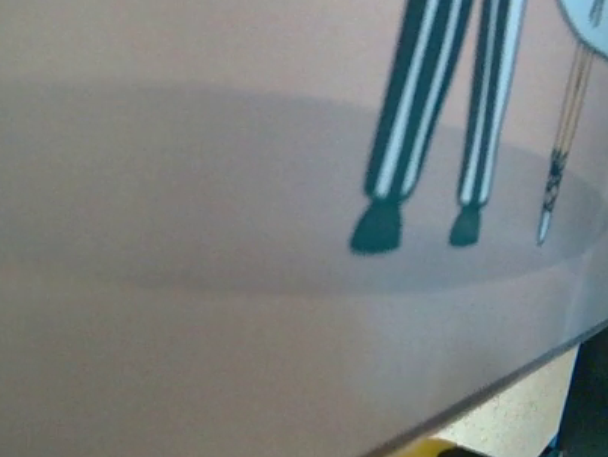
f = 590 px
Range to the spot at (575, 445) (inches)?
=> 25.6
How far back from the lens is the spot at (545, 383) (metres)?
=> 0.508
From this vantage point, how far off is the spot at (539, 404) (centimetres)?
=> 50.6
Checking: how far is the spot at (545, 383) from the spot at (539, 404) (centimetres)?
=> 1.9
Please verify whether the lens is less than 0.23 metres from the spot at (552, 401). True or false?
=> false
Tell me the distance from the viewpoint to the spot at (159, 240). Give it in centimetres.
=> 4.7
